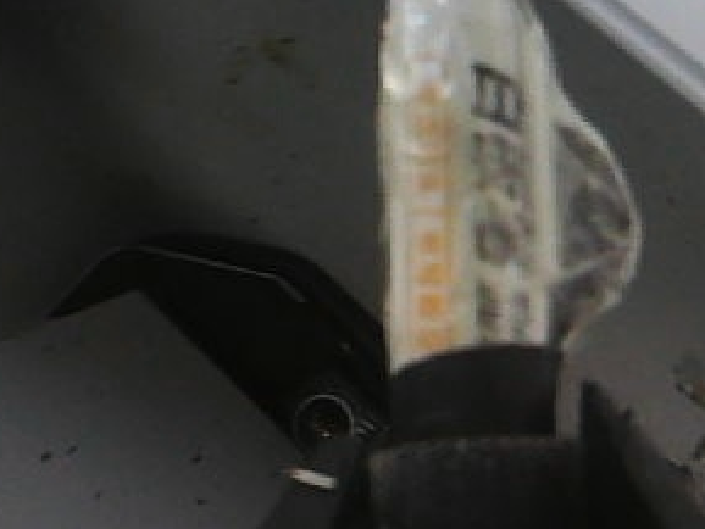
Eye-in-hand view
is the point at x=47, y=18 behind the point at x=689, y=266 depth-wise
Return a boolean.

True

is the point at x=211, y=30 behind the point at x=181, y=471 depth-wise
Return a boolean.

True

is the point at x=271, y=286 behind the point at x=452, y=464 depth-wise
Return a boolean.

True

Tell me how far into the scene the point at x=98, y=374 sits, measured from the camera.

The picture puts the point at x=98, y=374 at a depth of 83.2 centimetres.

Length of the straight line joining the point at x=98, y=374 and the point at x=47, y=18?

The actual distance between the point at x=98, y=374 and the point at x=47, y=18 is close to 53.8 centimetres.

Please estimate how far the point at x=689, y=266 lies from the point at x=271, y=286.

The straight-line distance between the point at x=689, y=266 and the point at x=271, y=286 is 37.0 centimetres.

